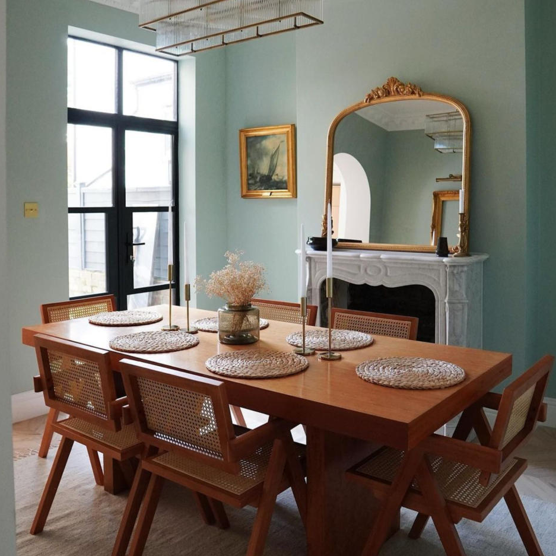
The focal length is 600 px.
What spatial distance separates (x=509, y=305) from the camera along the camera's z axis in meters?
3.78

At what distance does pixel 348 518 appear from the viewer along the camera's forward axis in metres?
2.30

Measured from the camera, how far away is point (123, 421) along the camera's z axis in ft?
7.59

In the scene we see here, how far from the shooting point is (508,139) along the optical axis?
368 cm

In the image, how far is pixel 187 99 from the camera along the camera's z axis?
17.3 ft

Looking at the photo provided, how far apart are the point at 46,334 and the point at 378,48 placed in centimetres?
287

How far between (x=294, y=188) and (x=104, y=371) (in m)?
3.11

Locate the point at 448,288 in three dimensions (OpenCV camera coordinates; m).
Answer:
(1.06, 0.07, 3.70)

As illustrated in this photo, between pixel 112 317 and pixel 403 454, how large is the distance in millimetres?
1777

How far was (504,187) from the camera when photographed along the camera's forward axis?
3732 millimetres

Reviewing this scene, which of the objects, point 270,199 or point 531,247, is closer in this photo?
point 531,247

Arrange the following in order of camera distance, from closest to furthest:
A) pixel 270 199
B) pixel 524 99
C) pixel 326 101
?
pixel 524 99 → pixel 326 101 → pixel 270 199

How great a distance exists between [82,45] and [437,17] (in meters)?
2.60

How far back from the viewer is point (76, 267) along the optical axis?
15.2 feet

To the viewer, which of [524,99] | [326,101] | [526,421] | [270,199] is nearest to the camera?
[526,421]

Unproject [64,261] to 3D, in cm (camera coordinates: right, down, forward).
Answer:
(-154, -12, 429)

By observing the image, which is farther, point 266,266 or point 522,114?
point 266,266

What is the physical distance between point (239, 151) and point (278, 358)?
334cm

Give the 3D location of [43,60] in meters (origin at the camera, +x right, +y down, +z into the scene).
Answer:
(-1.60, -1.49, 4.07)

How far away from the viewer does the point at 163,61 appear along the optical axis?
520 centimetres

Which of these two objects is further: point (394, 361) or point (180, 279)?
point (180, 279)

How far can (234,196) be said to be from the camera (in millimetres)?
5520

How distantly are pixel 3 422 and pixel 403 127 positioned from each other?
371cm
